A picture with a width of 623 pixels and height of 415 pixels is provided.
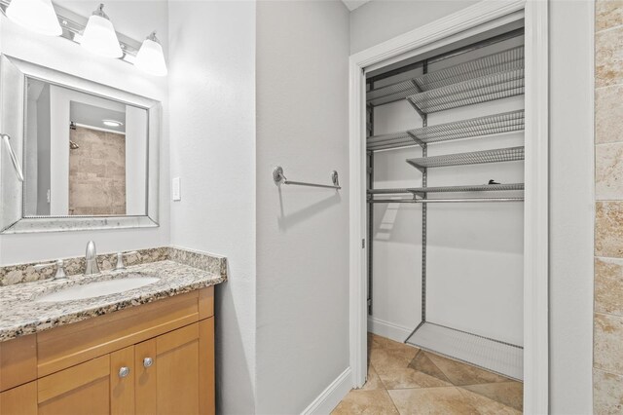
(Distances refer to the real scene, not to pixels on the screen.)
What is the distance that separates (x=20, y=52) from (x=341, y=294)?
6.18 feet

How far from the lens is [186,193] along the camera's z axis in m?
1.49

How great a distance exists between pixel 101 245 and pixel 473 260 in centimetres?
229

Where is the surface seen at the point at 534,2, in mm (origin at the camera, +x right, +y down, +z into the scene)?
(908, -833, 1108)

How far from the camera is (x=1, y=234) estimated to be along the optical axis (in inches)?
43.3

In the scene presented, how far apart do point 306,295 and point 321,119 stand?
0.93 metres

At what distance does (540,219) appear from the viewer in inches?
43.8

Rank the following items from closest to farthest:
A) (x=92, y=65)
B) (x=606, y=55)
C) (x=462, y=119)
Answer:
(x=606, y=55), (x=92, y=65), (x=462, y=119)

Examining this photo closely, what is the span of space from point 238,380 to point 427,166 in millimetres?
1815

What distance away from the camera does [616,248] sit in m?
0.99

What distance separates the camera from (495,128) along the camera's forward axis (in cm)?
178

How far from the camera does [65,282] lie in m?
1.14

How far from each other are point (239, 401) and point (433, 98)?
2.07 metres

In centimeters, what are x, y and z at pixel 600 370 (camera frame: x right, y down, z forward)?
(108, 61, 102)

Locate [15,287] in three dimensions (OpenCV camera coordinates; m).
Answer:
(-1.17, 0.32, 1.08)

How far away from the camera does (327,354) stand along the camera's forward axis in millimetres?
1526

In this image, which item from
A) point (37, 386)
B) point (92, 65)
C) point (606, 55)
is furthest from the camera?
point (92, 65)

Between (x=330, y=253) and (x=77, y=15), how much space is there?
1.69m

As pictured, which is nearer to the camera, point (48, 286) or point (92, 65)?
point (48, 286)

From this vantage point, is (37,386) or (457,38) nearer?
(37,386)

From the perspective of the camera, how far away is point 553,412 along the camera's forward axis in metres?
1.11

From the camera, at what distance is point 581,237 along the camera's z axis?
1.05 metres

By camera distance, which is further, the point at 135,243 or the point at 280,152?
the point at 135,243
